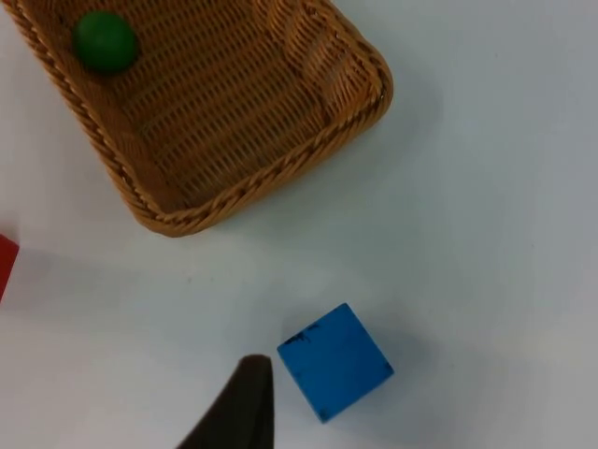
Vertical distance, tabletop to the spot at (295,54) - 0.02 m.
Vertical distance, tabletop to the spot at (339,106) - 0.02 m.
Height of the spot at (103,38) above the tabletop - 0.05 m.
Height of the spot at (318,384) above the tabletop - 0.05 m.
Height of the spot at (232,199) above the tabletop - 0.07 m.
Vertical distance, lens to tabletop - 0.38 m.
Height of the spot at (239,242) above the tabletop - 0.00 m.
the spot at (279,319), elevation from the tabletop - 0.00 m.
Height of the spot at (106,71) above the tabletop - 0.03 m.
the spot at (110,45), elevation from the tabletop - 0.05 m.
